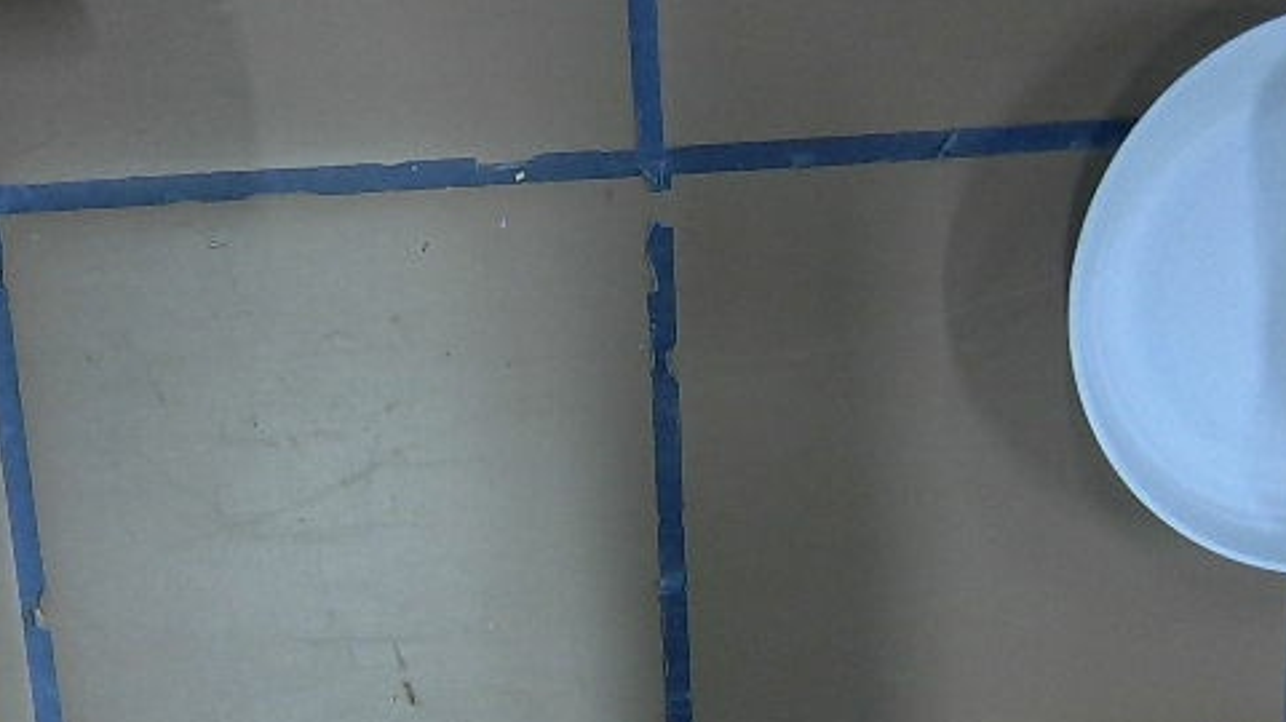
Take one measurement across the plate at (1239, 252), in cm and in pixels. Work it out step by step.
Actual span ≈ 18.2 cm
Edges: (1239, 38), (1239, 560)
Apparent span = 560 - 38 = 522 px
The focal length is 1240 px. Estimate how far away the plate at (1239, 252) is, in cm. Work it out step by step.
Depth = focal length · actual span / apparent span = 1240 · 18.2 / 522 = 43.2 cm
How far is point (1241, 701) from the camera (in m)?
0.482
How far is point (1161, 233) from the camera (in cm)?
44.5
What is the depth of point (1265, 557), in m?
0.447
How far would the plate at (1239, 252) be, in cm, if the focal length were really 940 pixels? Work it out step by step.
Depth = focal length · actual span / apparent span = 940 · 18.2 / 522 = 32.8 cm
